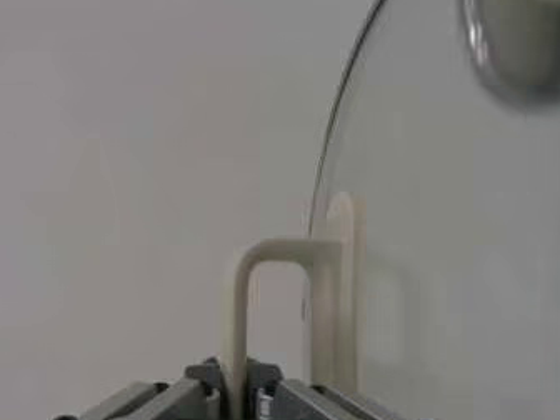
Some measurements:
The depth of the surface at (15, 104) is 54.6 centimeters.
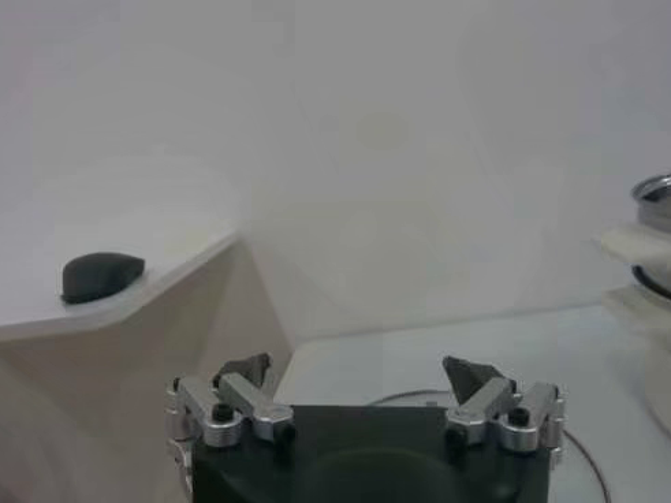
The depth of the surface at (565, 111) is 61.3 centimeters.
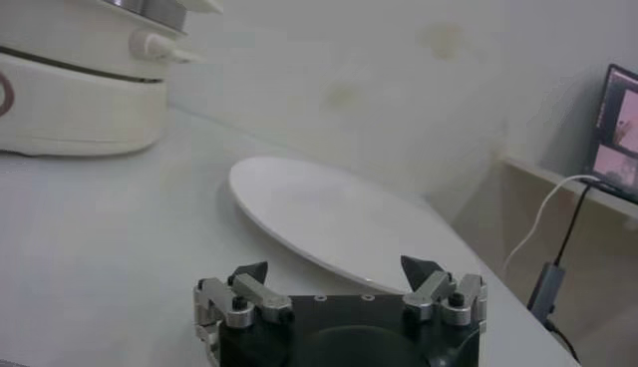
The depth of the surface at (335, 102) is 68.7 centimeters.
